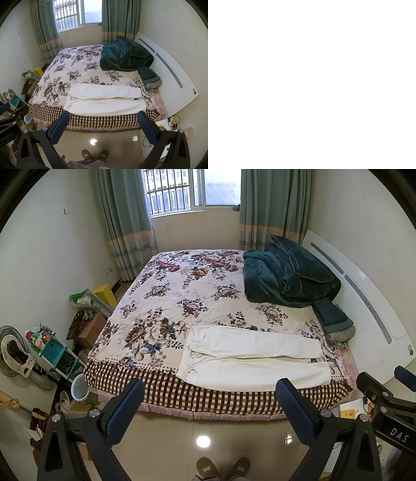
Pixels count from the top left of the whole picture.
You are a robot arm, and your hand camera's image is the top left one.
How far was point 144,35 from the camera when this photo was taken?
4.073ft

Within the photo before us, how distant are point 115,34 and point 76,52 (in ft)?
3.371

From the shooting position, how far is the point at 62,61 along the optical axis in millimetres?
1363

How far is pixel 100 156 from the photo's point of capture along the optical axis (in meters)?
0.771

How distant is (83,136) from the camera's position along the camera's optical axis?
98.5cm

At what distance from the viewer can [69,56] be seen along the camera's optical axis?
146.2cm

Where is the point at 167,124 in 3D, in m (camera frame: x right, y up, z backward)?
(0.737, -0.429, -0.637)

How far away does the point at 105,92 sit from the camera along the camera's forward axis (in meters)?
0.892

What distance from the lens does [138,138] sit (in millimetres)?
947

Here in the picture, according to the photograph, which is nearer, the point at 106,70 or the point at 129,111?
the point at 129,111

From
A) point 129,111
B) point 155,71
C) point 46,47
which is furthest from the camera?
point 46,47

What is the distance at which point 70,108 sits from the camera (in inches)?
29.43

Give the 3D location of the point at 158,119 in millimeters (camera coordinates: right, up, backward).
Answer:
(619, -362, -710)

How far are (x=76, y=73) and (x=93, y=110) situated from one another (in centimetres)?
64.0

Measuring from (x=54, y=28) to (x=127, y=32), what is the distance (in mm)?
1892

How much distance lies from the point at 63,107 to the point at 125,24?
204.9cm

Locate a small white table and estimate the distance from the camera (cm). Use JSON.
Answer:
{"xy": [162, 124], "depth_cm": 65.2}
